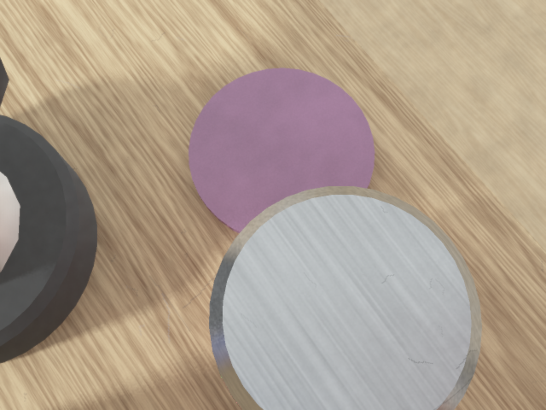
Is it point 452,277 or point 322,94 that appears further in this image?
point 322,94

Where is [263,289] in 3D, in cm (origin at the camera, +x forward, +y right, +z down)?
(16.8, -0.3, 2.3)

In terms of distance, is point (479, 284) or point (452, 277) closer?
point (452, 277)

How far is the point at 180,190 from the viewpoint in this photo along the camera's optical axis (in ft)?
0.963

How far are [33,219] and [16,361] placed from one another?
6.6 cm

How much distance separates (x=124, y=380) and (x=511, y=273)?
176mm

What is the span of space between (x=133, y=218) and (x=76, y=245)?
0.131 feet

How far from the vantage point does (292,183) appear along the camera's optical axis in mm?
290

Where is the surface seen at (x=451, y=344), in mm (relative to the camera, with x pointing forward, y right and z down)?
(164, 47, 36)

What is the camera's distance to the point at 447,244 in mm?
173

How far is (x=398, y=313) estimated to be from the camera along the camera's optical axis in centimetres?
16.6

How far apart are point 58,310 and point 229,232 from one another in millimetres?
80

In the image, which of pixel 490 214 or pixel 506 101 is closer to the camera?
pixel 490 214

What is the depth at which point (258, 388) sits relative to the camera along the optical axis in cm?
16.1

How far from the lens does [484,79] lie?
1287mm

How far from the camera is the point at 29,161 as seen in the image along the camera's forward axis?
26.1 cm

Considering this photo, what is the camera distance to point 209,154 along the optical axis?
0.294 metres
